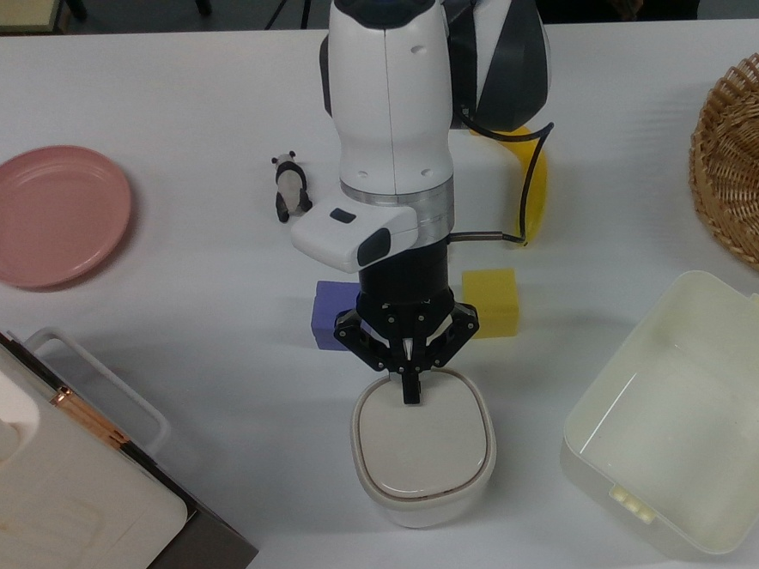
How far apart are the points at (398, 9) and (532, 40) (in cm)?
13.3
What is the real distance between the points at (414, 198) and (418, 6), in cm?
13.0
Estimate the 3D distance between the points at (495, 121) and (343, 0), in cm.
17.1
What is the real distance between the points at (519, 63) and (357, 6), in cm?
14.3
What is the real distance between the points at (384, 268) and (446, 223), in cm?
5.9
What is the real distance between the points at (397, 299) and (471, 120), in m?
0.160
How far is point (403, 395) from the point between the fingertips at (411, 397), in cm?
1.4
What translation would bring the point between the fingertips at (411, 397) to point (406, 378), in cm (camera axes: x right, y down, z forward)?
-0.2, -2.0, -2.7
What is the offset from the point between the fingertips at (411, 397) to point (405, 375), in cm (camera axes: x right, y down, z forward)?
-0.3, -2.3, -2.9
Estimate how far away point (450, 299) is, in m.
0.648
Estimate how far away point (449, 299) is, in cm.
64.7
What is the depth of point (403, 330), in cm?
65.8
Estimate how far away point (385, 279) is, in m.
0.600
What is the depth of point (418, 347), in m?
0.662
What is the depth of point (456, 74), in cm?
59.0
